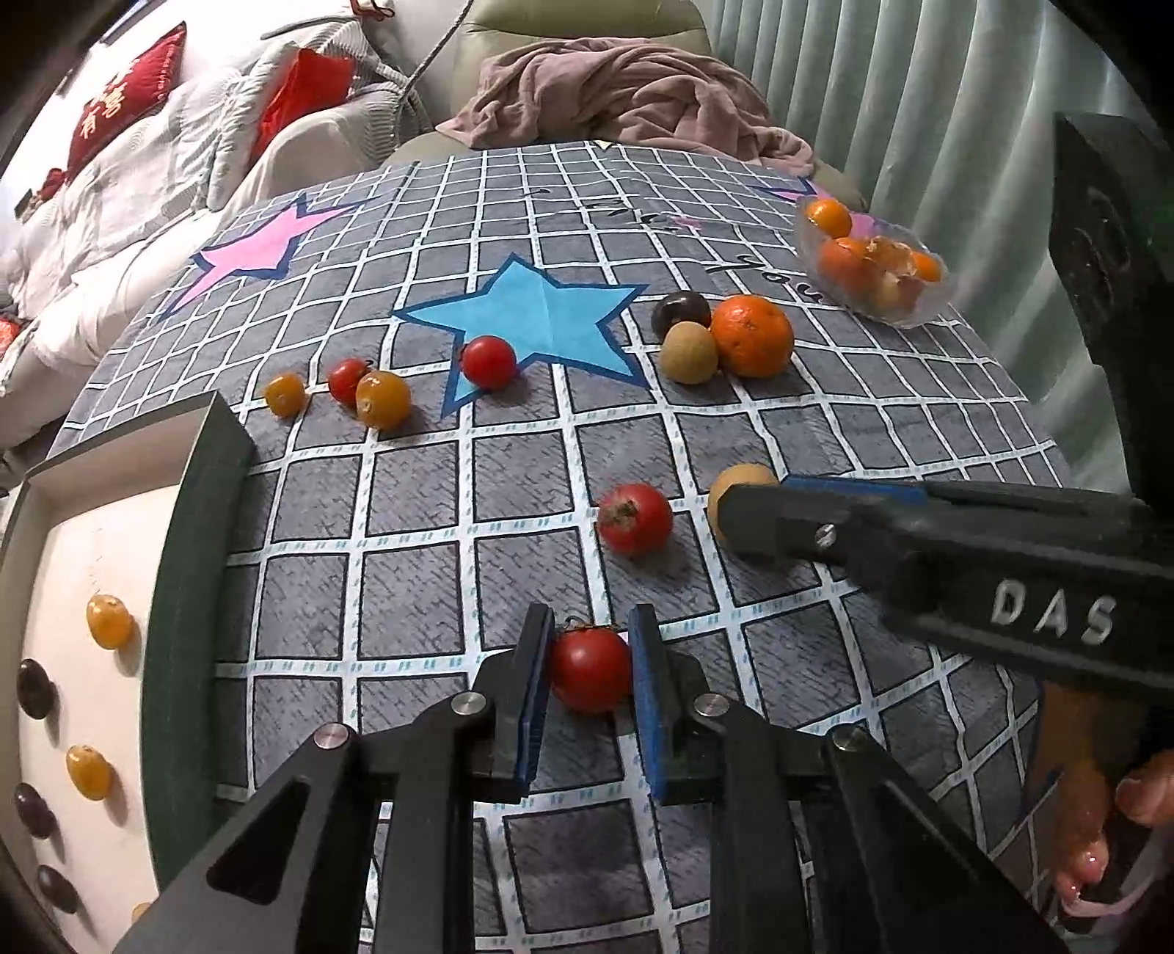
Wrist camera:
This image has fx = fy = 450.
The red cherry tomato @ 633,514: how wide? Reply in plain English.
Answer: 2.2 cm or so.
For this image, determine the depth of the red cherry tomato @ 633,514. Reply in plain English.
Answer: It's 13.0 cm away.
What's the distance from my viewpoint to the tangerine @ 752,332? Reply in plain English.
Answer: Looks like 17.2 cm.
